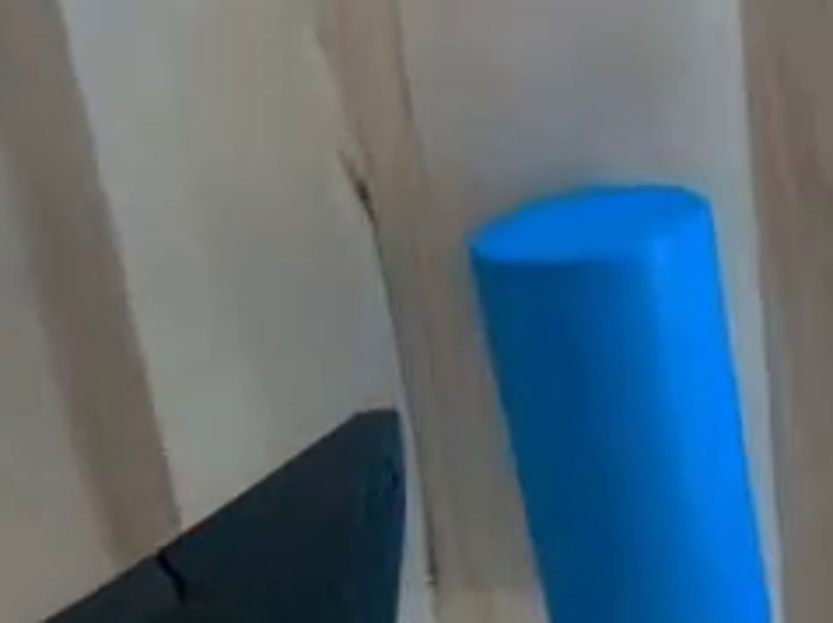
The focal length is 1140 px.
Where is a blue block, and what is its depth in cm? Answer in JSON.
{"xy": [600, 260], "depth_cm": 13.2}
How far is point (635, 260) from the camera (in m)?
0.13
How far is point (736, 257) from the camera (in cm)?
15.8
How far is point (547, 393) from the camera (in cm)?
13.9
